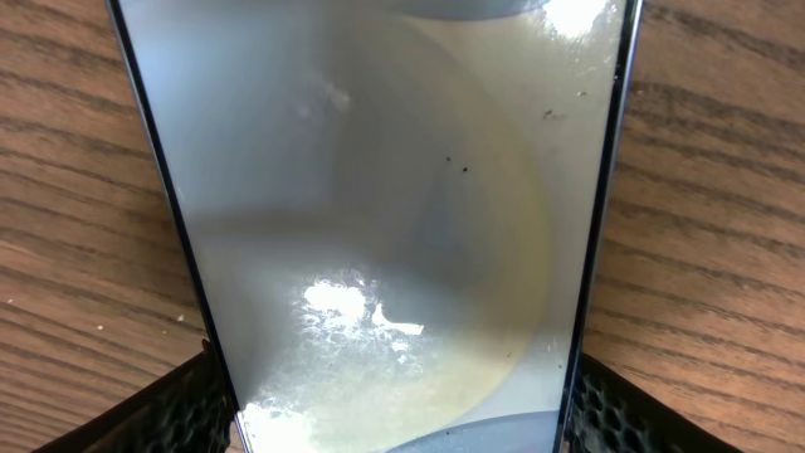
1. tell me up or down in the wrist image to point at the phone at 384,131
up
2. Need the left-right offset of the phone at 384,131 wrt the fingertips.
0.2 cm to the left
